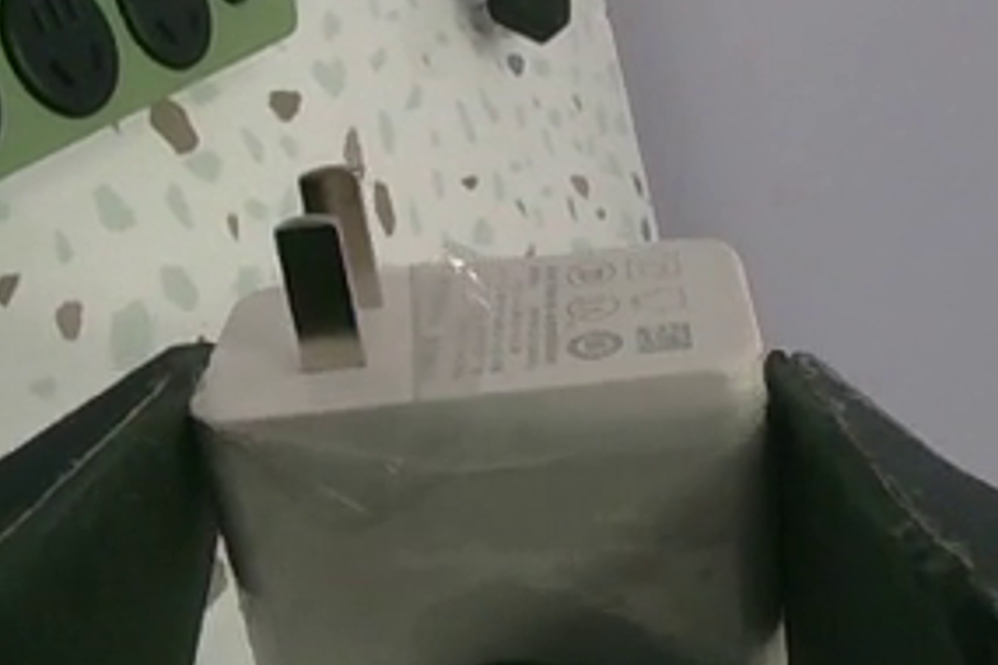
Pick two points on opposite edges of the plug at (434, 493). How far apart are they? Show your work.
Actual span ≈ 5.2 cm
Edge pixels: (230, 545), (763, 411)
Span in the image = √((763 − 230)² + (545 − 411)²) = 550 px
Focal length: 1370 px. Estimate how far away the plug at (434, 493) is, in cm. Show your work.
Depth = focal length × actual span / span in the image = 1370 × 5.2 / 550 = 13.0 cm
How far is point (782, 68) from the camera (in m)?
0.78
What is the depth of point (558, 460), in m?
0.13
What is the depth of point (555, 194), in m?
0.64
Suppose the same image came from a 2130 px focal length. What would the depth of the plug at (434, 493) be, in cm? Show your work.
Depth = focal length × actual span / span in the image = 2130 × 5.2 / 550 = 20.1 cm
